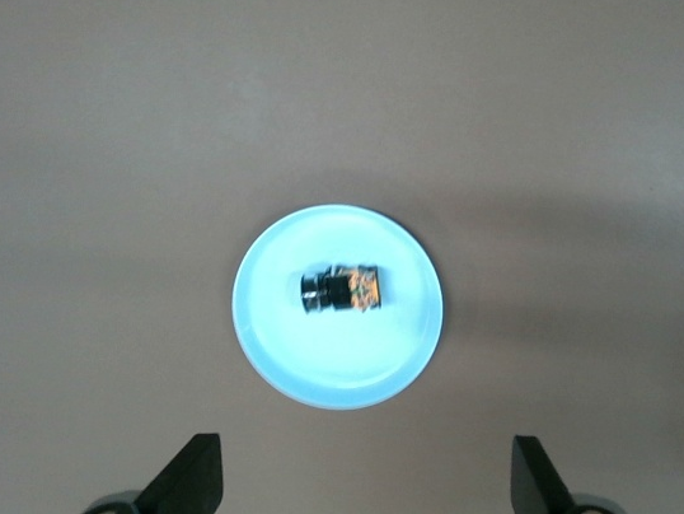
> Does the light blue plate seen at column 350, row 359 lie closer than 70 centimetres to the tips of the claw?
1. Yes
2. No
1
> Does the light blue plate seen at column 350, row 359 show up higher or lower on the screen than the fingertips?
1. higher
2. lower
1
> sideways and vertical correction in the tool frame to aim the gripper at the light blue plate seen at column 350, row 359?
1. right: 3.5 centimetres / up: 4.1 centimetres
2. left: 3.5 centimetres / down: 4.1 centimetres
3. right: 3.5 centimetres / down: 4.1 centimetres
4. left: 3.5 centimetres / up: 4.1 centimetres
2
